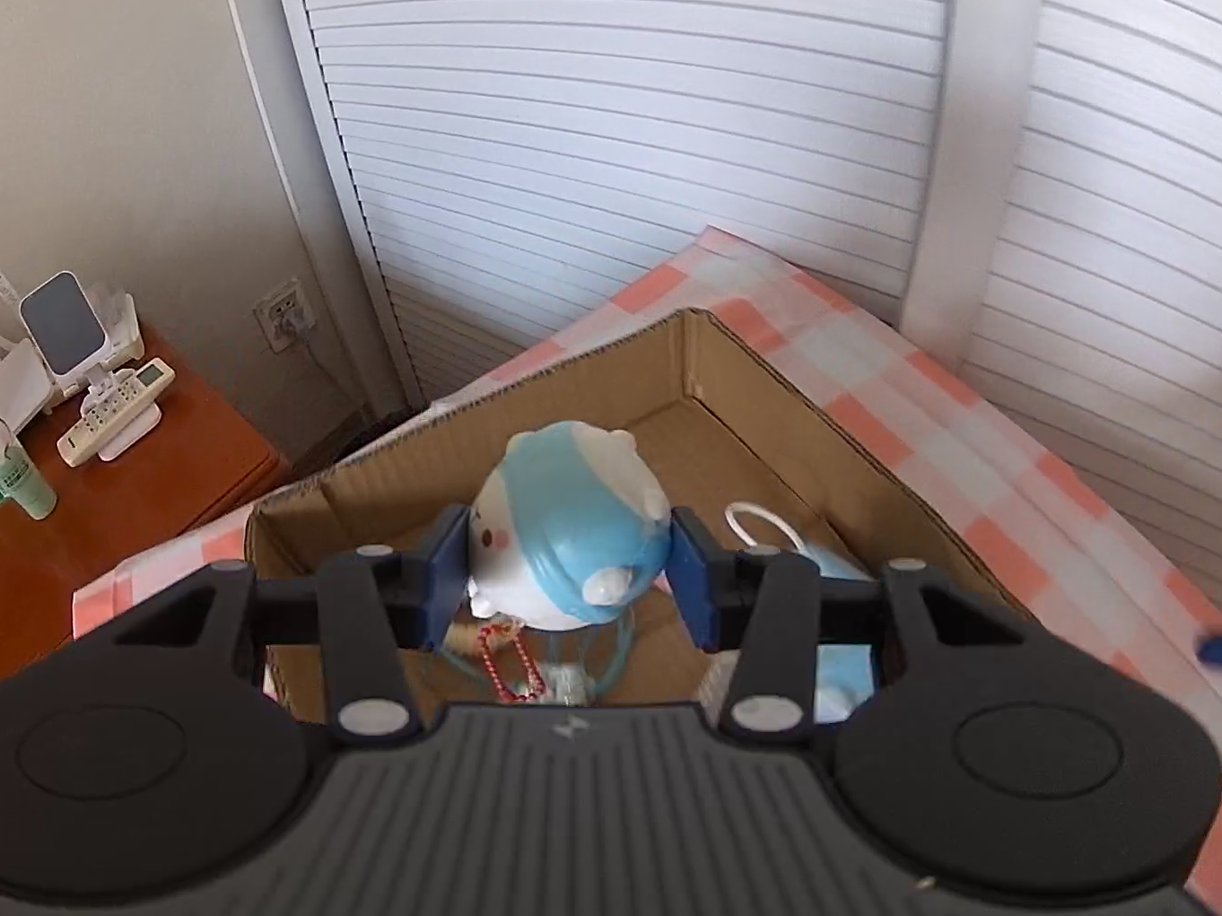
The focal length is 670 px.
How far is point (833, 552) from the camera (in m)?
0.290
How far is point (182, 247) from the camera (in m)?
0.756
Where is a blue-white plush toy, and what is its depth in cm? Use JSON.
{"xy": [570, 536], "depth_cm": 12.4}
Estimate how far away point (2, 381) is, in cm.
52.2
